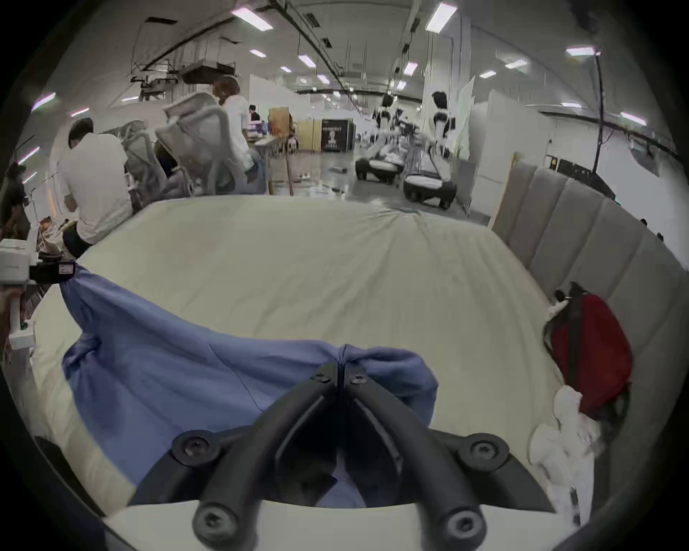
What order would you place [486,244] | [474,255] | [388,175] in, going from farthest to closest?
[388,175] > [486,244] > [474,255]

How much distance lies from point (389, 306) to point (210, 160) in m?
1.128

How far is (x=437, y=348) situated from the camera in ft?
0.990

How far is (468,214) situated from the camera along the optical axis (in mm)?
2345

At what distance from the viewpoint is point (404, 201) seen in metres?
2.462

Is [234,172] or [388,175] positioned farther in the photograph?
[388,175]

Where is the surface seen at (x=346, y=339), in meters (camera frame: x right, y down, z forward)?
(0.002, 0.099, 0.311)

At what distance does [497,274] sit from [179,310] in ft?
2.568

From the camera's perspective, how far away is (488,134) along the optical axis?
169.2 centimetres

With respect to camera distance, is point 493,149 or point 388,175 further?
point 388,175

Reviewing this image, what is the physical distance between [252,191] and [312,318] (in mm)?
1105

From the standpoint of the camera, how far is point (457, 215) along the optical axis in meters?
2.292

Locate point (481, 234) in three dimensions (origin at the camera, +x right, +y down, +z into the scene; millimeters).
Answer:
(551, -165, 692)

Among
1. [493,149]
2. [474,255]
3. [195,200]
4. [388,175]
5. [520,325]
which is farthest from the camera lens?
[388,175]

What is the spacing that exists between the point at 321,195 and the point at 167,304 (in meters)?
2.327

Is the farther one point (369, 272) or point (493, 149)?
point (493, 149)

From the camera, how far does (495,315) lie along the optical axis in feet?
1.176

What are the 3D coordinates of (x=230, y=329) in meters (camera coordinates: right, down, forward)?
(-0.192, 0.090, 0.303)

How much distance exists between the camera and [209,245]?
0.499 m

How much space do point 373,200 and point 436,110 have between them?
1.440 m

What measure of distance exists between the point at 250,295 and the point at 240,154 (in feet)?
3.279

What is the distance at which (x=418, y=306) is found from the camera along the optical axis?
37.4 centimetres

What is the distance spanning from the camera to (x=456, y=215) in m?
2.290
